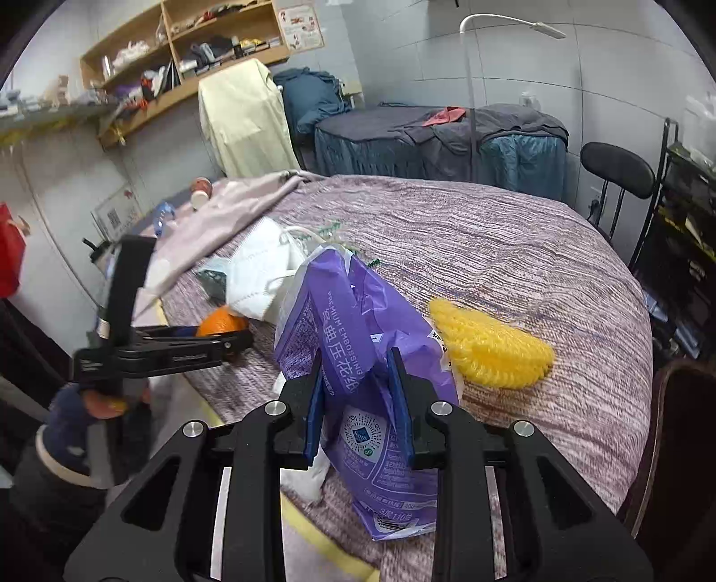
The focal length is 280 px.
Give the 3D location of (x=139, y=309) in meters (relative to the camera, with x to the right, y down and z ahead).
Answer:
(-0.428, 0.039, 0.412)

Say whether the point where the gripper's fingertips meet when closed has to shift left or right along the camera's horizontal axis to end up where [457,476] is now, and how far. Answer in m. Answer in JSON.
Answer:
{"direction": "right", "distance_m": 0.021}

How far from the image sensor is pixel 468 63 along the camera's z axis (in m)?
1.037

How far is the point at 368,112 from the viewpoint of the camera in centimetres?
153.9

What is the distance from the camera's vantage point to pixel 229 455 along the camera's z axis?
0.062m

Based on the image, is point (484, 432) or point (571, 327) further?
point (571, 327)

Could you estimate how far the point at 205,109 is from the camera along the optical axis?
1132mm

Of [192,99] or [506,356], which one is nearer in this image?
[506,356]

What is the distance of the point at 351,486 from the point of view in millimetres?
97

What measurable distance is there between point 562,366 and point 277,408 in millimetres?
193

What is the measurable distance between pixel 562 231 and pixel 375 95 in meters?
2.620

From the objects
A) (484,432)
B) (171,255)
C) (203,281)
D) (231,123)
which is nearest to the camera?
(484,432)

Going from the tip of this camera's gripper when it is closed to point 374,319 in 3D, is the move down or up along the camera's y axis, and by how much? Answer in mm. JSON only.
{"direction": "up", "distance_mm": 25}

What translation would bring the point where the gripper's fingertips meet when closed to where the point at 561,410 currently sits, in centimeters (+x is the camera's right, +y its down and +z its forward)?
(13.5, 4.5, 0.6)

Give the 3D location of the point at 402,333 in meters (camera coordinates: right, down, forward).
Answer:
(0.018, 0.018, 0.111)

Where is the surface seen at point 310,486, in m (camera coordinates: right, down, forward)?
(-0.031, 0.124, 0.140)

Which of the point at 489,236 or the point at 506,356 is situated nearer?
the point at 506,356

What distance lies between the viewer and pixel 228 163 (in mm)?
1292

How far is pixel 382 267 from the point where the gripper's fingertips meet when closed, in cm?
18.5

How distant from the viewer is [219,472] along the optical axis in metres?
0.062

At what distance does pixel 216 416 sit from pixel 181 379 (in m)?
0.090

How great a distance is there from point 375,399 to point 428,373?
0.032 metres

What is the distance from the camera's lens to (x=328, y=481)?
0.506 feet

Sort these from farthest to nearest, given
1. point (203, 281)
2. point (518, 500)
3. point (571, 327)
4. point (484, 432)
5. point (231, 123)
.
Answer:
point (231, 123), point (203, 281), point (571, 327), point (484, 432), point (518, 500)

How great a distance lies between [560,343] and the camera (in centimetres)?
16.9

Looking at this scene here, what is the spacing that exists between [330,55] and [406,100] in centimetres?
110.7

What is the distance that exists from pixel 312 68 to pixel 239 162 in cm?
166.4
